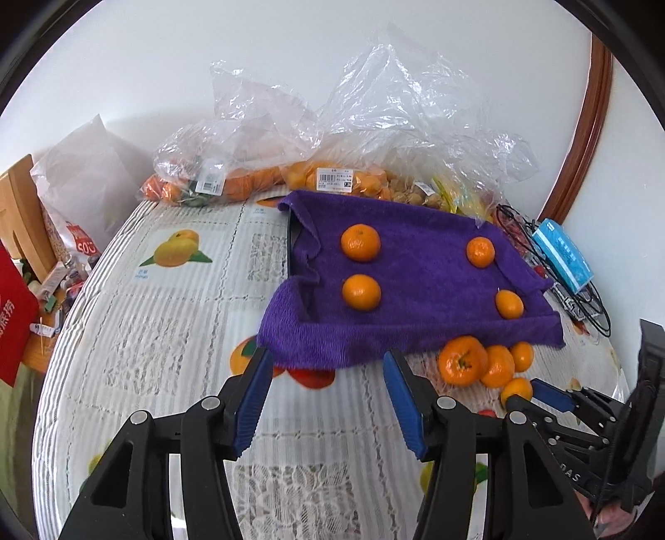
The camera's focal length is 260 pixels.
point [521, 247] z-depth ... 372 mm.
point [526, 223] vs point [321, 214] farther ... Point [526, 223].
camera depth of point [131, 256] ... 233 mm.
estimated depth of point [212, 170] ... 278 mm.
